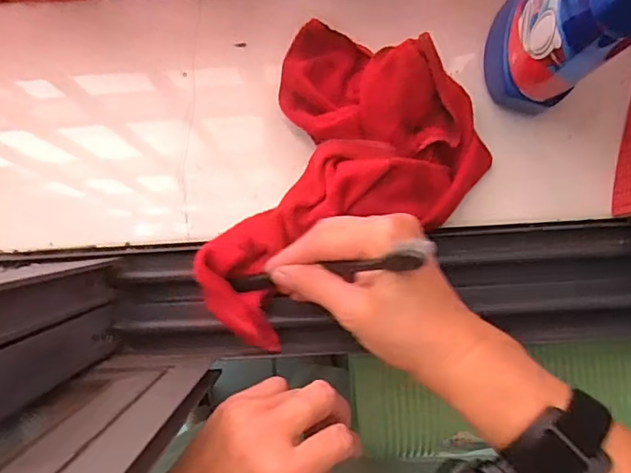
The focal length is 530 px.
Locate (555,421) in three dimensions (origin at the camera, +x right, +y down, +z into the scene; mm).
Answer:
(116, 89, 255)

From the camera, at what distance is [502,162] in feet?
1.272

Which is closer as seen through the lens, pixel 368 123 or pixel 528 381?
pixel 528 381

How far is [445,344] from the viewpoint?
0.900ft

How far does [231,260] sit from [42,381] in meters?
0.136

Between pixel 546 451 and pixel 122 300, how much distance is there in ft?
0.965

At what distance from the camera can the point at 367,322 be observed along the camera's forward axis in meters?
0.291

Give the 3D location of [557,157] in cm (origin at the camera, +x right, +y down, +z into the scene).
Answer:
(17.5, -5.7, 38.3)

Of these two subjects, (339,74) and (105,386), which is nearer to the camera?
(105,386)

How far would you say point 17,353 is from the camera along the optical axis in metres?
0.251

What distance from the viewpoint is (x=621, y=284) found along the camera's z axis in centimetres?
39.4

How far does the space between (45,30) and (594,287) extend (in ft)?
1.943

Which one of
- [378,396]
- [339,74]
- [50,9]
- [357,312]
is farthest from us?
[50,9]

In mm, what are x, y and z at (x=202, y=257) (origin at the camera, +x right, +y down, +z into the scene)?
(-77, 14, 359)

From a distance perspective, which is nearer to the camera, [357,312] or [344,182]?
[357,312]

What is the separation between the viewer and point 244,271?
1.202 feet

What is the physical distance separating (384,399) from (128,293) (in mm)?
221

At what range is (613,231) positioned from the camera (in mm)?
368

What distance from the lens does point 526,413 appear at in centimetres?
26.1

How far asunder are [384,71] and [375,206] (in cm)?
9.2

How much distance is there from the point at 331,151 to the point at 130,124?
1.597 feet

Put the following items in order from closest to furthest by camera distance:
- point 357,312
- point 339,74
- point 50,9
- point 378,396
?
point 357,312
point 339,74
point 378,396
point 50,9

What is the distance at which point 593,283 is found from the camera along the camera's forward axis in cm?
40.5
